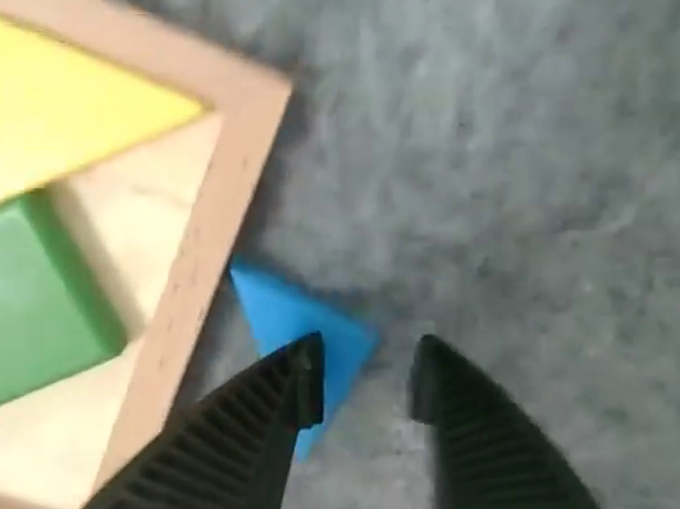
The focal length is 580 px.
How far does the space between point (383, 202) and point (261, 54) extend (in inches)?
1.45

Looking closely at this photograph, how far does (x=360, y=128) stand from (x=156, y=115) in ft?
0.12

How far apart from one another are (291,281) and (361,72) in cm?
4.5

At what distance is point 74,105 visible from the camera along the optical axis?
10.3cm

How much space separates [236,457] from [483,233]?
0.07 meters

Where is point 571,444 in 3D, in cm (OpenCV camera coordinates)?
(5.4, 4.5, 13.7)

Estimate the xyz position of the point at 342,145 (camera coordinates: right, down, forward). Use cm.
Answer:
(0.1, -2.2, 11.4)

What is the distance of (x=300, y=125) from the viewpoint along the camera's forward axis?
11.3 centimetres

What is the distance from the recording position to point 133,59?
102 millimetres

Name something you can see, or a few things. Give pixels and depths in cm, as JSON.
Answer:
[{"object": "light blue triangle", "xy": [295, 319], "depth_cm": 12.0}]

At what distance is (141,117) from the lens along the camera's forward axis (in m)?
0.10

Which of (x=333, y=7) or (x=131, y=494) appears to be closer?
(x=131, y=494)

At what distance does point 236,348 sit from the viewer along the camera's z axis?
0.416ft

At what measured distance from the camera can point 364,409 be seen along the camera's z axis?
0.434 ft

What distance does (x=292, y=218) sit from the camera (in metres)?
0.12

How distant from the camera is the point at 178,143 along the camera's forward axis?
0.11 m

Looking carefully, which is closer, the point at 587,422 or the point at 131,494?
the point at 131,494

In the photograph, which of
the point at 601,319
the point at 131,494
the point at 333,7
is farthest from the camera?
the point at 601,319
